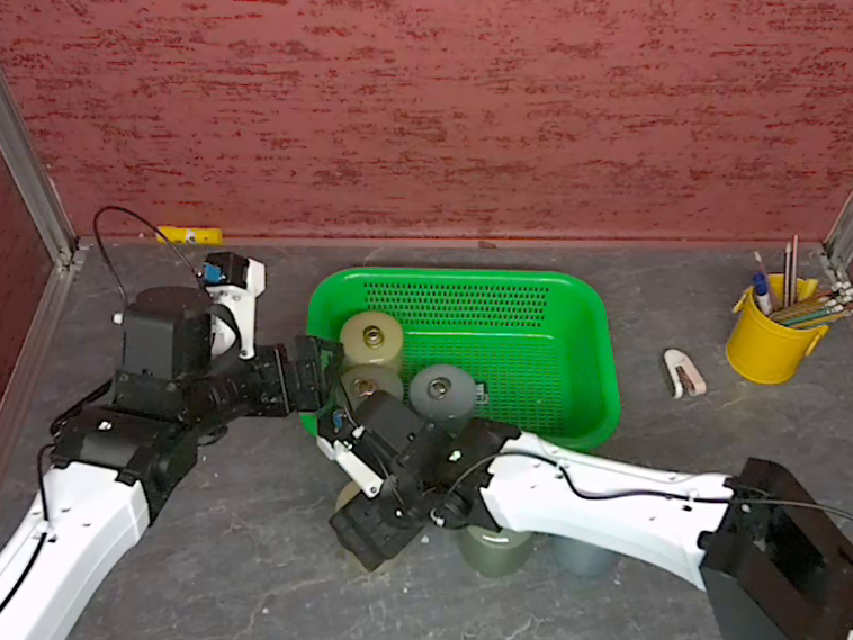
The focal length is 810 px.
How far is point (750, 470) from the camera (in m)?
0.526
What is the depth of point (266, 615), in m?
0.881
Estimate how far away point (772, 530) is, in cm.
55.1
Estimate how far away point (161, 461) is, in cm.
56.7
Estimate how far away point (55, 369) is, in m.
1.103
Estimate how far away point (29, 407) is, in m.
1.065
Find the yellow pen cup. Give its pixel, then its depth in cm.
(772, 345), 103.1 cm
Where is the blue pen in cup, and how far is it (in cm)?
(761, 286), 103.2 cm
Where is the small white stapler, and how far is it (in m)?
(676, 362), 1.072 m
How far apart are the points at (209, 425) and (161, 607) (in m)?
0.336
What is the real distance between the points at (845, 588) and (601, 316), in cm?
54.7
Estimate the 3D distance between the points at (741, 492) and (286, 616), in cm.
54.6
